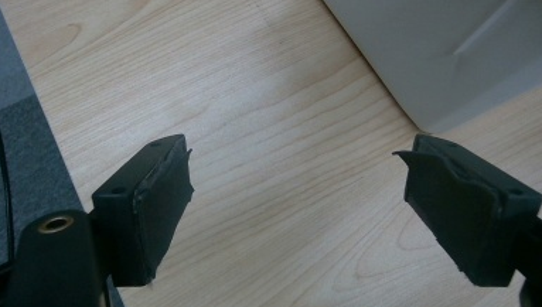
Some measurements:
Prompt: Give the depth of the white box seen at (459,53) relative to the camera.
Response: 13.3 centimetres

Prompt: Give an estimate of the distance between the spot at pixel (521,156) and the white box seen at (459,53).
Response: 11.1 centimetres

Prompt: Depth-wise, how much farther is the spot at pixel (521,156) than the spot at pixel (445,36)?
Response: 5.9 centimetres

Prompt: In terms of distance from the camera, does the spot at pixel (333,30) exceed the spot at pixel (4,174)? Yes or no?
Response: no

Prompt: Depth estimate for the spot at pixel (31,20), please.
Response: 20.7 centimetres

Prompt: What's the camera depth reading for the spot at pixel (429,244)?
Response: 17.8 centimetres

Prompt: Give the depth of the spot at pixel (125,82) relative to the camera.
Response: 19.7 centimetres

